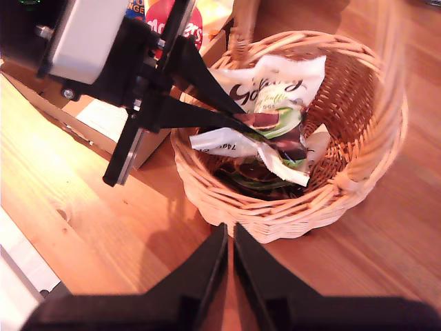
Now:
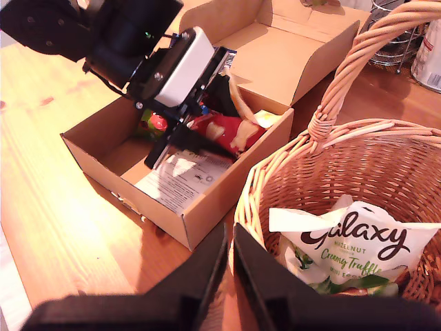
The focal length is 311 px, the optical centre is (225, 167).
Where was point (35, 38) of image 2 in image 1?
moved
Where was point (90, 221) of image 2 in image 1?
[53, 151]
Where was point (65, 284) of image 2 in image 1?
[44, 206]
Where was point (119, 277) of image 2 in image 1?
[90, 194]
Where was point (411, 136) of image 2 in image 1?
[318, 44]
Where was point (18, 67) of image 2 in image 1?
out of view
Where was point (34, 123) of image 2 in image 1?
out of view
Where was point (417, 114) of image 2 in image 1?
[346, 15]
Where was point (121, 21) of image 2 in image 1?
moved
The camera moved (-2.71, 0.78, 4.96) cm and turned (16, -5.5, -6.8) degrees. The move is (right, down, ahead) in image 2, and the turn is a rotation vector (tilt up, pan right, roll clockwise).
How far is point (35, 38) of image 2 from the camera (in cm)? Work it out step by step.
In image 1: it moved, so can't triangulate
Depth ~ 26.6 cm
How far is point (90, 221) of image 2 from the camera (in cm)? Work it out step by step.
In image 1: (53, 151)
Lens distortion: small
With the camera's turn undone = (53, 151) rotated by (-16, 5.5, 6.8) degrees = (86, 219)
Disparity in x = 86 - 90 = -4 px, too small to triangulate
Depth ~ 37.4 cm
